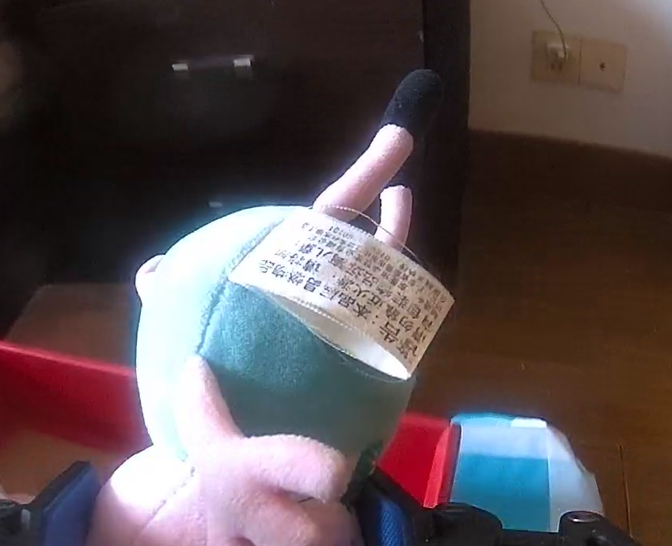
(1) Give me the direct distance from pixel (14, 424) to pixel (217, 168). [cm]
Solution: about 43.0 centimetres
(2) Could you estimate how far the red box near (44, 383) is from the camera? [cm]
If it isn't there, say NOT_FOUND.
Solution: about 29.2 centimetres
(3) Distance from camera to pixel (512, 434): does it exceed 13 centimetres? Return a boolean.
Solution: true
